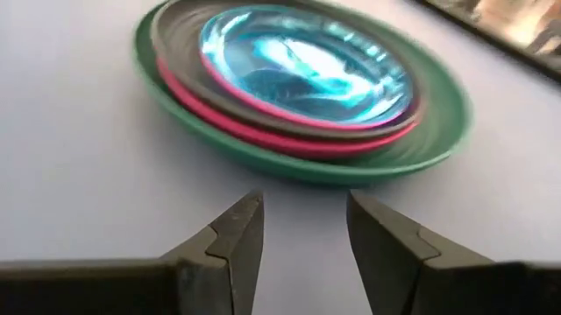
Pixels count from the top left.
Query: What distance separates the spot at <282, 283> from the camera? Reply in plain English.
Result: I'd say 0.133 meters.
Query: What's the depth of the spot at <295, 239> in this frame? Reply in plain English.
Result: 0.151 meters or so.
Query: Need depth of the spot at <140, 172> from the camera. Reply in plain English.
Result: Depth: 0.163 meters.
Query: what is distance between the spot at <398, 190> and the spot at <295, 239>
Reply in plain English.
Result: 0.082 meters
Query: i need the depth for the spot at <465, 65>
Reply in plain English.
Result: I'd estimate 0.360 meters.
